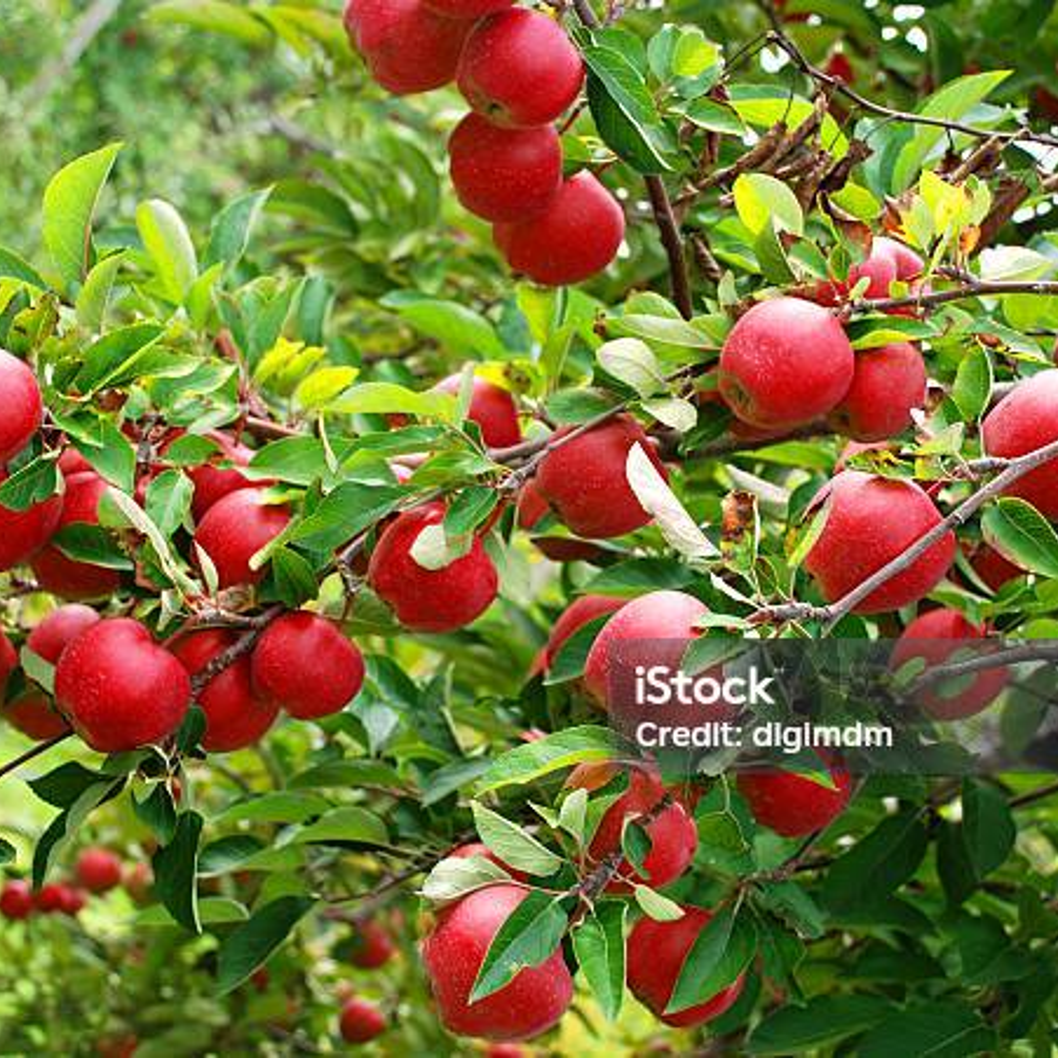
<question>Point 512,468 is how far from the camera?</question>
<answer>5 feet.</answer>
<question>What's the camera's distance to the leaf at 73,209?</question>
<answer>5 feet.</answer>
<question>Please determine how far apart point 484,674 and the leaf at 73,209 are.</question>
<answer>2 feet.</answer>
<question>Which is farther out, point 156,711 or point 484,674?</question>
<answer>Point 484,674.</answer>
<question>Give me the range from the camera to point 1012,510.</question>
<answer>4 feet.</answer>
